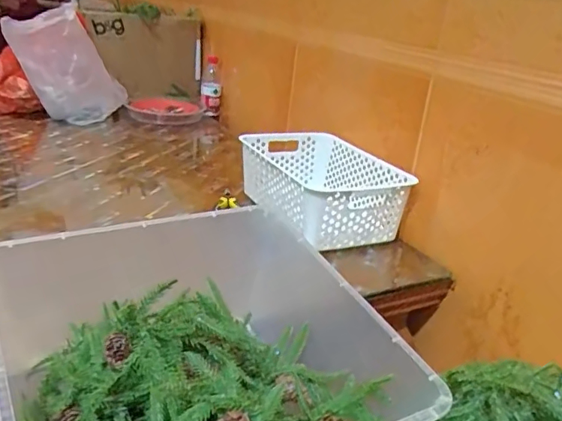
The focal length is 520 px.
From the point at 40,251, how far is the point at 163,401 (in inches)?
8.05

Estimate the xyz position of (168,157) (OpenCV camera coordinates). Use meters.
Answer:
(-0.287, -0.135, 1.327)

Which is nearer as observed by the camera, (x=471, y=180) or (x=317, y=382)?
(x=317, y=382)

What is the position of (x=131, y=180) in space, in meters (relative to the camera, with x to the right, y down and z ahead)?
(-0.326, -0.065, 1.138)

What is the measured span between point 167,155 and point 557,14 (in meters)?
0.94

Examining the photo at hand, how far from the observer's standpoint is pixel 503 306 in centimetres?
75.3

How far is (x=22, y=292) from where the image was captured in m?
0.51

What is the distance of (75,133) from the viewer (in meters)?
1.39

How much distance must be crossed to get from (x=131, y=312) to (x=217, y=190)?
2.149 feet

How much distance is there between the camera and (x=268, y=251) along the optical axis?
25.20 inches

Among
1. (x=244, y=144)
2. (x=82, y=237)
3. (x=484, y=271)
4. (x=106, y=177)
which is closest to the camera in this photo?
(x=82, y=237)

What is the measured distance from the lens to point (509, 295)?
74.6cm

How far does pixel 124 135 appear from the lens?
1.53 meters

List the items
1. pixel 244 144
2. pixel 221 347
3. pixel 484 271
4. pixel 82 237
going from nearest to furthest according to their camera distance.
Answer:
pixel 221 347 → pixel 82 237 → pixel 484 271 → pixel 244 144

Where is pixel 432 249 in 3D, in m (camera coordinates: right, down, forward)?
(0.257, 0.065, 0.883)

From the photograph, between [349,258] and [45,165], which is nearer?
[349,258]

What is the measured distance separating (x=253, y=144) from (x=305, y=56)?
0.35 meters

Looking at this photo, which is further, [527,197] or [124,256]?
[527,197]

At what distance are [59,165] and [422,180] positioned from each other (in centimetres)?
81.9

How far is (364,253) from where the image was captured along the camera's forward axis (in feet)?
2.83

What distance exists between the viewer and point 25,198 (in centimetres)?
95.4

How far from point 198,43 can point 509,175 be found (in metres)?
1.43

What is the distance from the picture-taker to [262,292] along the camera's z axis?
2.215 ft
